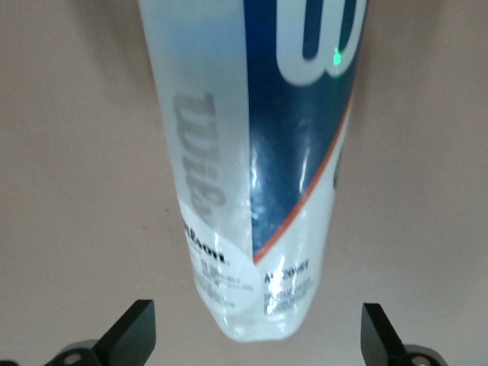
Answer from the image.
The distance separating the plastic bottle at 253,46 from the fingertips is 12.4 cm.
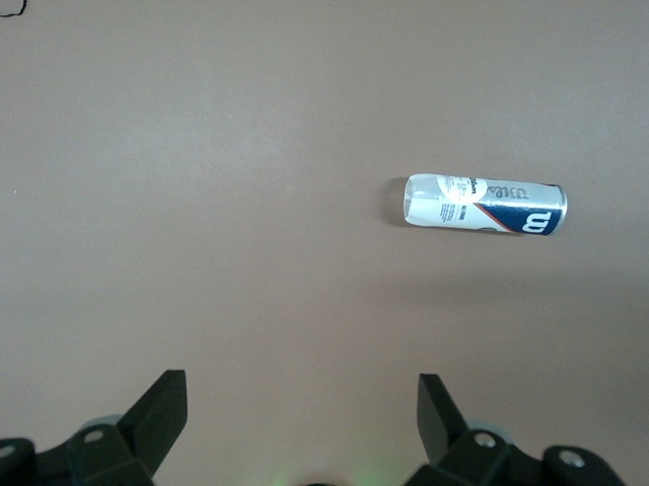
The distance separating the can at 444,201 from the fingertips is 42.8 cm.
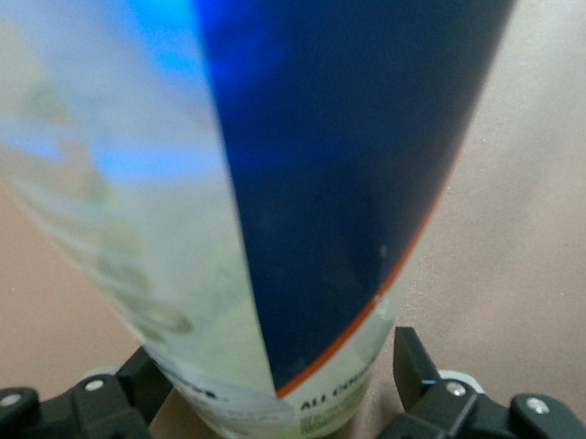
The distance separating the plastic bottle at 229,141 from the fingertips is 10.6 cm.
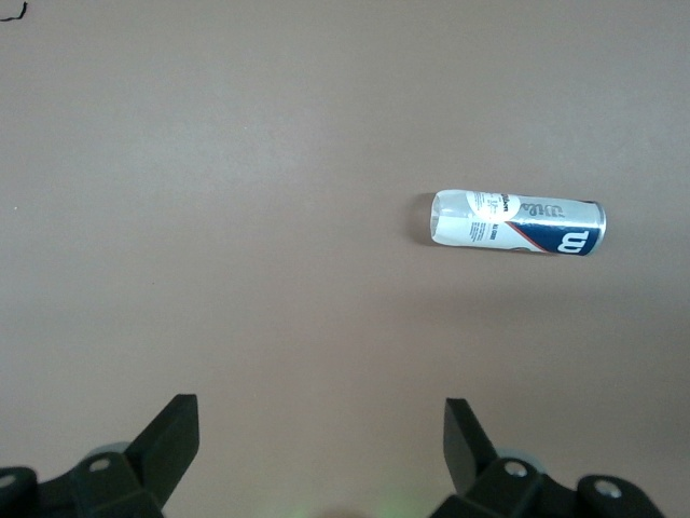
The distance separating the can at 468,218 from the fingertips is 42.0 cm.
